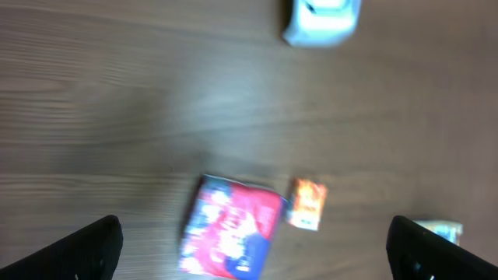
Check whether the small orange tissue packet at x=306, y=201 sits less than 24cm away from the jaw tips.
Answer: No
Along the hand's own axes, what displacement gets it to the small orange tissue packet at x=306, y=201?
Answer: Right: 9.1cm / down: 19.2cm / forward: 25.0cm
